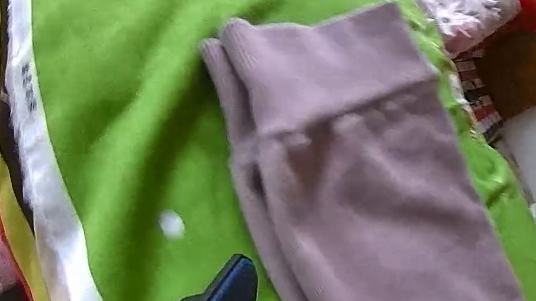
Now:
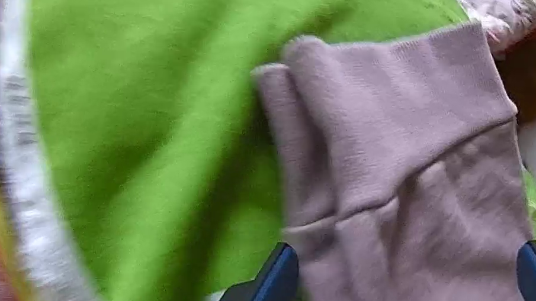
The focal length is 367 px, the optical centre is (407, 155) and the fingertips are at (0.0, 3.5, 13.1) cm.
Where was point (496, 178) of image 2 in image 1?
[424, 133]
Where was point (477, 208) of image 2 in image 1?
[406, 159]
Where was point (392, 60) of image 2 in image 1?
[313, 35]
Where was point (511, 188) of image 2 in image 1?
[442, 143]
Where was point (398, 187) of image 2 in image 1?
[310, 127]
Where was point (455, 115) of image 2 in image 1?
[373, 77]
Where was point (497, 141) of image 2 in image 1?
[421, 100]
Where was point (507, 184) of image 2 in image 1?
[437, 139]
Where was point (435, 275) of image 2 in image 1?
[359, 212]
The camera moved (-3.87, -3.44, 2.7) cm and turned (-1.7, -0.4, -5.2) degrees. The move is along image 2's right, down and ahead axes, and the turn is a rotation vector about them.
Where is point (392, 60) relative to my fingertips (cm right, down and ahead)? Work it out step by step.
Same point in image 1: (313, 35)
Lens distortion: too large to triangulate
Estimated depth ≈ 16.7 cm
Right of the camera ≈ -0.7 cm
Down from the camera ≈ -4.5 cm
Offset = (right, down, depth) − fingertips = (-0.7, -4.5, 16.7) − (0.0, 3.5, 13.1) = (-0.7, -8.0, 3.6) cm
Between the fingers? no
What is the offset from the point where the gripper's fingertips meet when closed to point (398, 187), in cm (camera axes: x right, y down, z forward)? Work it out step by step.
Same point in image 1: (310, 127)
Lens distortion: small
With the camera's turn undone = (310, 127) rotated by (1.7, 0.4, 5.2) degrees = (316, 108)
Disparity in x = 316 − 398 = -82 px
Pixels from centre = 316 − 407 = -91 px
Depth = (focal length × move right − pixels from centre × move ahead) / disparity = (367 × (-3.87) − (-91) × 2.7) / (-82) = (-1420.29 − (-245.7)) / (-82) = -1174.59 / (-82) = 14.3 cm
Right of the camera = (x − centre x) × depth / focal length = (398 − 407) × 14.3 / 367 = -0.4 cm
Down from the camera = (y − centre y) × depth / focal length = (187 − 155) × 14.3 / 367 = 1.2 cm
Offset = (right, down, depth) − fingertips = (-0.4, 1.2, 14.3) − (0.0, 3.5, 13.1) = (-0.4, -2.3, 1.2) cm
Between the fingers? no
